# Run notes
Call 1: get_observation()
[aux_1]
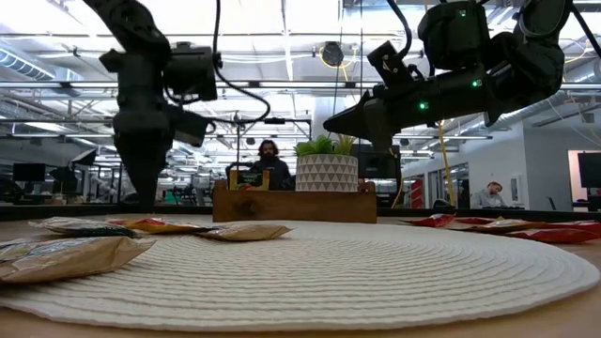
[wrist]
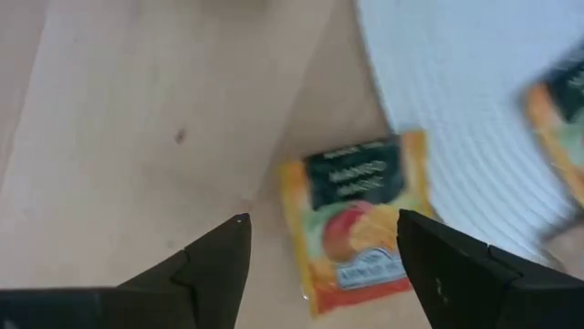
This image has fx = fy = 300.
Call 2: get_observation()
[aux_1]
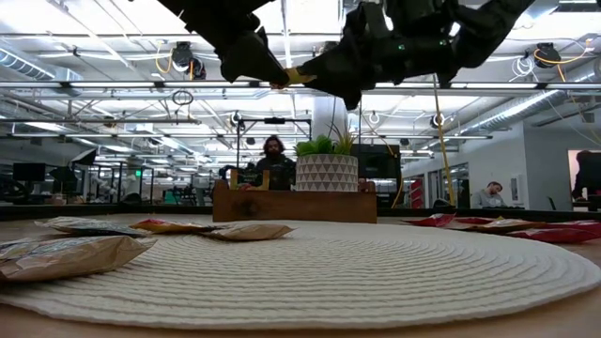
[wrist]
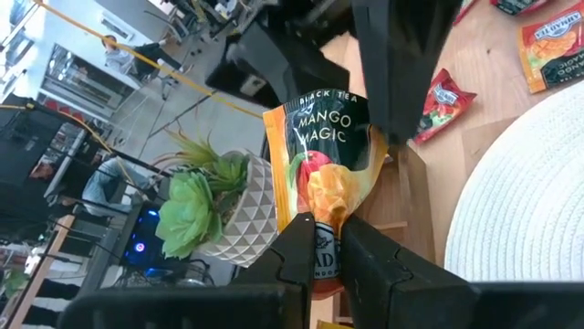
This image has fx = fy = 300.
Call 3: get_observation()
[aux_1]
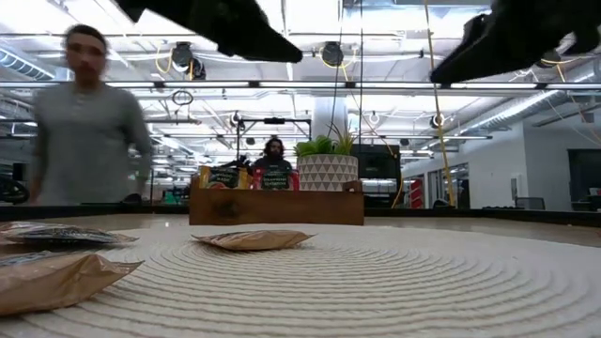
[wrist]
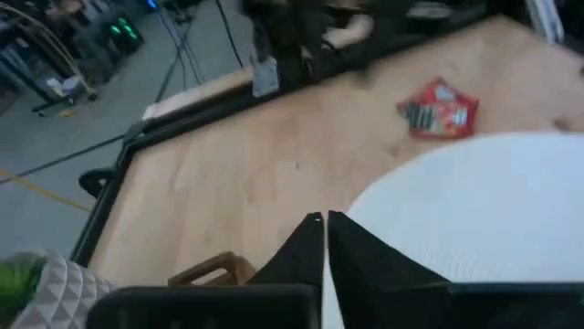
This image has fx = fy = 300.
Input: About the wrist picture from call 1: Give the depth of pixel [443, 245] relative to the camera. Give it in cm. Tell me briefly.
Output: Roughly 7.6 cm.
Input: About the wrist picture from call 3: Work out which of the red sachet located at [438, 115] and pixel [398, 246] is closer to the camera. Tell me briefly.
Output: Pixel [398, 246], by the look of it.
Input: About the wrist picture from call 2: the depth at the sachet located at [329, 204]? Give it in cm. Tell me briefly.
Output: 9.2 cm, roughly.
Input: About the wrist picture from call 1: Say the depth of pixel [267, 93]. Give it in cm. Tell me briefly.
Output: Maybe 11.5 cm.
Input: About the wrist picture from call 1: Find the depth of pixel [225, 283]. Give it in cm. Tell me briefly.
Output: That's 7.8 cm.
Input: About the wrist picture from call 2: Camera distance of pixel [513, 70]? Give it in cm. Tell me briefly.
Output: Its depth is about 28.8 cm.
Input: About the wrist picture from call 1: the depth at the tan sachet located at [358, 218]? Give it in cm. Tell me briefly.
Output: Maybe 12.3 cm.
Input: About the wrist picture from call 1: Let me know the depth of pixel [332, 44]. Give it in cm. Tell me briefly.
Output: 11.5 cm or so.
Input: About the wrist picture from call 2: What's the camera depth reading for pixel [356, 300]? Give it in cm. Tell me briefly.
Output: It's roughly 8.1 cm from the lens.
